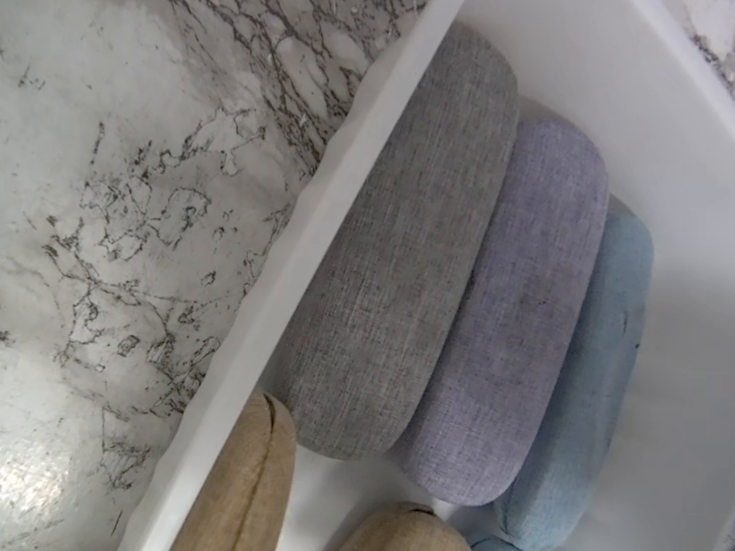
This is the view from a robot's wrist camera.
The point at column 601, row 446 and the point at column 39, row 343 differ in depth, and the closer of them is the point at column 39, row 343.
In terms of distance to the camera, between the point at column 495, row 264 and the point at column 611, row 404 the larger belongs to the point at column 611, row 404.
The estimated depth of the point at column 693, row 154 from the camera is twenty-three centimetres.
